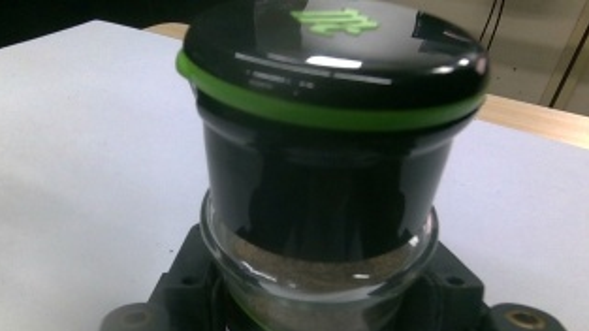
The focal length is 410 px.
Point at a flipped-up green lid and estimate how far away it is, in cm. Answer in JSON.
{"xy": [343, 64], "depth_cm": 4.1}
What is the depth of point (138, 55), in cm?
35.5
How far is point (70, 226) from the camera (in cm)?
18.7
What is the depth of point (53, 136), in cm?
25.0
